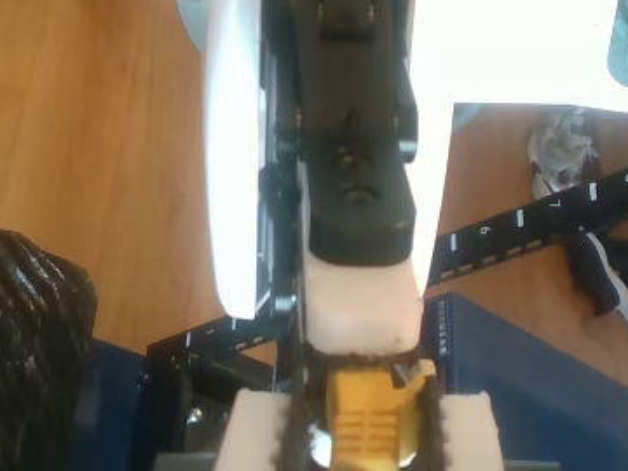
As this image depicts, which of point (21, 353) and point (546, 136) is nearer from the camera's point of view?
point (21, 353)

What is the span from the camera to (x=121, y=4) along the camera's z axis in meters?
2.086

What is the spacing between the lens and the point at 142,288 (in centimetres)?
191.9

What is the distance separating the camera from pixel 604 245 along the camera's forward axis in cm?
326.6

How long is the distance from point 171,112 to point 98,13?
0.763 feet

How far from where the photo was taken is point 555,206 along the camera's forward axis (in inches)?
22.02

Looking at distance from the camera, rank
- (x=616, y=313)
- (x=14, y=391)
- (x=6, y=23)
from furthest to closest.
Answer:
1. (x=616, y=313)
2. (x=6, y=23)
3. (x=14, y=391)

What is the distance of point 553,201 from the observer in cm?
55.9

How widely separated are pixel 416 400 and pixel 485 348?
1.511 ft

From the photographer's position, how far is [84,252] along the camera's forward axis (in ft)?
6.055

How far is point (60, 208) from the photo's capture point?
1.831 m

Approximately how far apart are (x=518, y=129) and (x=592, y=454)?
271.8cm

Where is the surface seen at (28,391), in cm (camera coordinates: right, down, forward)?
(-16.2, 8.8, 62.3)

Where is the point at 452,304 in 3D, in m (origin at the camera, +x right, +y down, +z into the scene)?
(0.076, 0.038, 0.581)

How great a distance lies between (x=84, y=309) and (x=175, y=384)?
9.8cm

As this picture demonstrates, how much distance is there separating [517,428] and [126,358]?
11.46 inches

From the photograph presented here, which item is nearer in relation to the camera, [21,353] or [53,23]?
[21,353]

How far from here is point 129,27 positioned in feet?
6.839

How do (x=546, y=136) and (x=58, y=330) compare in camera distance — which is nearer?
(x=58, y=330)

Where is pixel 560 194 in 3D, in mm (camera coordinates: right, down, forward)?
(130, -22, 555)

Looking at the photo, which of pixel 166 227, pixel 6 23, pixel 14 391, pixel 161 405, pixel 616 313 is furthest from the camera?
pixel 616 313

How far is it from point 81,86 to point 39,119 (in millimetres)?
128

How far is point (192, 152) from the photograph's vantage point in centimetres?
211.9
